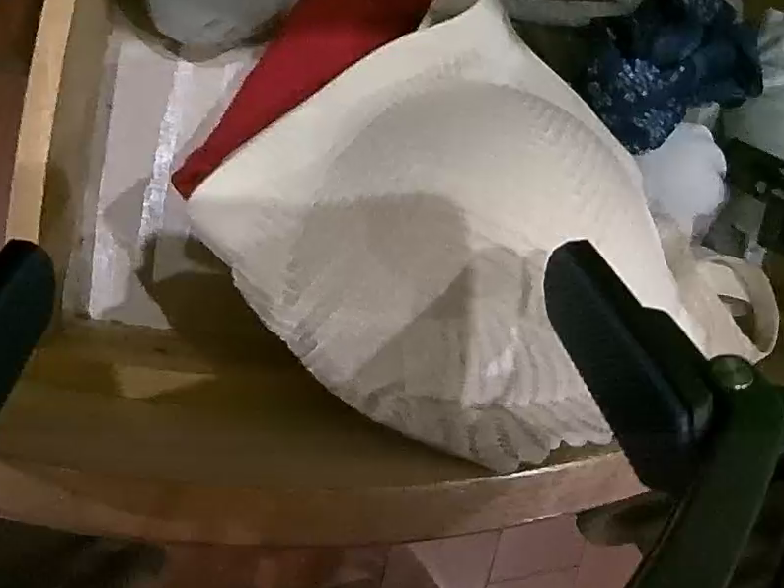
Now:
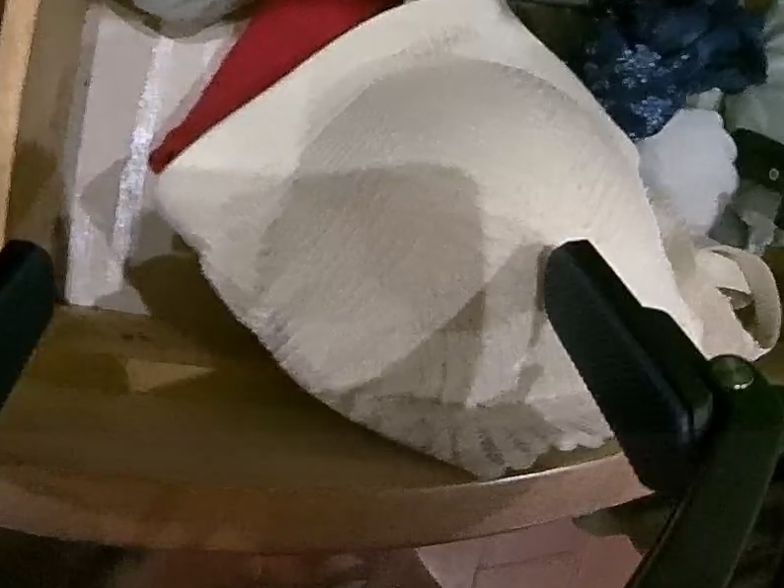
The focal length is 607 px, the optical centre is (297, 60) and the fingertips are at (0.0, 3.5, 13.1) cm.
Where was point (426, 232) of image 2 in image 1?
[440, 243]
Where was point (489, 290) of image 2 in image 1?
[499, 297]
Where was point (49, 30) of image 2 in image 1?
[78, 54]
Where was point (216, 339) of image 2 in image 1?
[236, 350]
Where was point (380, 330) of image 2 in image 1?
[400, 335]
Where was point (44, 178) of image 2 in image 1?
[69, 196]
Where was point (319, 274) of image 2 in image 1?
[343, 285]
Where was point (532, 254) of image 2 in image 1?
[538, 264]
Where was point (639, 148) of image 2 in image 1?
[639, 162]
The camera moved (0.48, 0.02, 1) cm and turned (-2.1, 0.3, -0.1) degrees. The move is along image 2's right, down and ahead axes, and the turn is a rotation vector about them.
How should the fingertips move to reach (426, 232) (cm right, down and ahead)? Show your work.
In image 1: (440, 243)
Lens distortion: too large to triangulate
Estimated depth ≈ 12.1 cm
Right of the camera ≈ 2.7 cm
Down from the camera ≈ 3.6 cm
Offset = (right, down, depth) − fingertips = (2.7, 3.6, 12.1) − (0.0, 3.5, 13.1) = (2.7, 0.1, -1.0) cm
If I closed now, would that point be between the fingertips? maybe
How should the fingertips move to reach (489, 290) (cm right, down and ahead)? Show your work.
In image 1: (499, 297)
Lens distortion: too large to triangulate
Estimated depth ≈ 11.4 cm
Right of the camera ≈ 3.9 cm
Down from the camera ≈ 4.7 cm
Offset = (right, down, depth) − fingertips = (3.9, 4.7, 11.4) − (0.0, 3.5, 13.1) = (3.9, 1.2, -1.7) cm
If I closed now, would that point be between the fingertips? maybe
